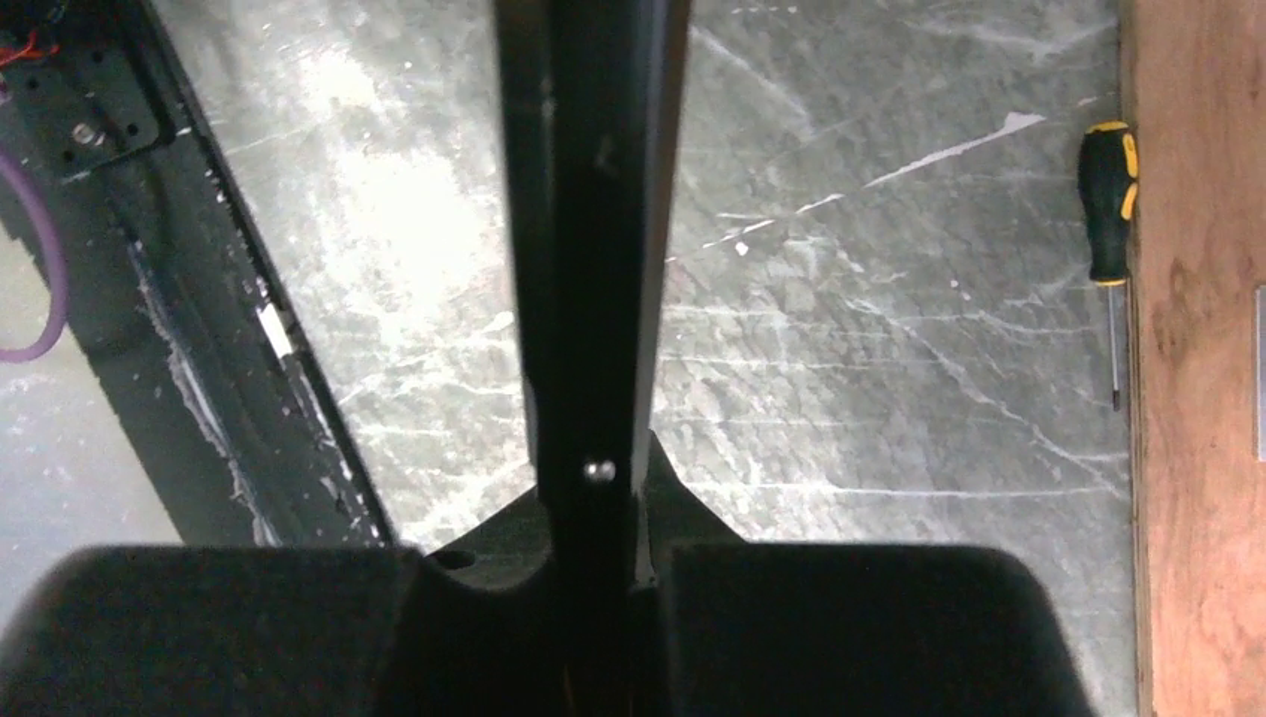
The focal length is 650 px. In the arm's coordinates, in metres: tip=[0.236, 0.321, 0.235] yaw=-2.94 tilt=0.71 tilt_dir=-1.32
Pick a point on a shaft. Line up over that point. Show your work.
Shaft: pixel (1114, 347)
Where the gripper would land: (651, 325)
Offset right in the image: about 0.265 m
Offset up in the image: about -0.011 m
Image right, in the arm's axes = (cos(yaw), sin(yaw)) = (cos(-2.94), sin(-2.94)) = (-0.980, -0.200)
Image up, in the arm's axes = (-sin(yaw), cos(yaw)) = (0.200, -0.980)
Move = offset right * image right + offset up * image up = 0.265 * (-0.980, -0.200) + (-0.011) * (0.200, -0.980) = (-0.262, -0.042) m
Goal = tip + move = (0.236, 0.321) + (-0.262, -0.042) = (-0.026, 0.279) m
Length of the move = sqrt((-0.262)^2 + (-0.042)^2) = 0.265 m
Lined up to begin with (within 0.02 m)? 0.265 >= 0.02, so no
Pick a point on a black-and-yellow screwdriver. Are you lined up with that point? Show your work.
Black-and-yellow screwdriver: pixel (1107, 166)
Where the gripper would land: (651, 325)
Offset right in the image: about 0.236 m
Offset up in the image: about 0.086 m
Image right, in the arm's axes = (cos(yaw), sin(yaw)) = (cos(-2.94), sin(-2.94)) = (-0.980, -0.200)
Image up, in the arm's axes = (-sin(yaw), cos(yaw)) = (0.200, -0.980)
Move = offset right * image right + offset up * image up = 0.236 * (-0.980, -0.200) + 0.086 * (0.200, -0.980) = (-0.214, -0.131) m
Goal = tip + move = (0.236, 0.321) + (-0.214, -0.131) = (0.022, 0.190) m
Length of the move = sqrt((-0.214)^2 + (-0.131)^2) = 0.251 m
Lined up (within 0.02 m)? 0.251 >= 0.02, so no
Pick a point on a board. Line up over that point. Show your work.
Board: pixel (1196, 375)
Where the gripper would land: (651, 325)
Offset right in the image: about 0.305 m
Offset up in the image: about -0.026 m
Image right, in the arm's axes = (cos(yaw), sin(yaw)) = (cos(-2.94), sin(-2.94)) = (-0.980, -0.200)
Image up, in the arm's axes = (-sin(yaw), cos(yaw)) = (0.200, -0.980)
Move = offset right * image right + offset up * image up = 0.305 * (-0.980, -0.200) + (-0.026) * (0.200, -0.980) = (-0.304, -0.036) m
Goal = tip + move = (0.236, 0.321) + (-0.304, -0.036) = (-0.068, 0.285) m
Length of the move = sqrt((-0.304)^2 + (-0.036)^2) = 0.306 m
Lined up to begin with (within 0.02 m)? 0.306 >= 0.02, so no
